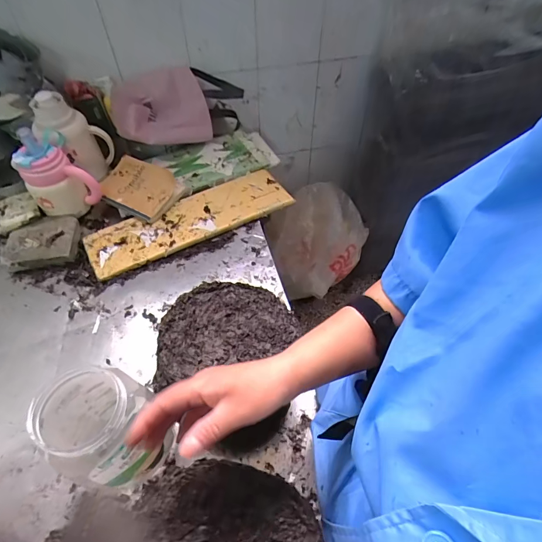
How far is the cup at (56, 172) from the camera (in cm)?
84.0
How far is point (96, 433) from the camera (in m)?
0.45
